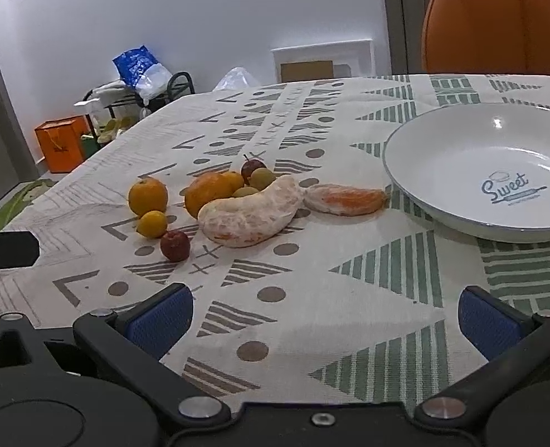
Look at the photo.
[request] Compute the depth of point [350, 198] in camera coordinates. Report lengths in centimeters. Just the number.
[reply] 32.5
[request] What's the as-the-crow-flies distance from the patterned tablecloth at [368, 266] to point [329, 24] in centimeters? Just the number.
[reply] 169.7
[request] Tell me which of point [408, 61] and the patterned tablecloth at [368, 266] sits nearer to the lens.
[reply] patterned tablecloth at [368, 266]
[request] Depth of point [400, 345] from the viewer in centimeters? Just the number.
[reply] 22.1
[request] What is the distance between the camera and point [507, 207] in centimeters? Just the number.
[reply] 28.8
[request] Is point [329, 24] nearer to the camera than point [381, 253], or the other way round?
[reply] point [381, 253]
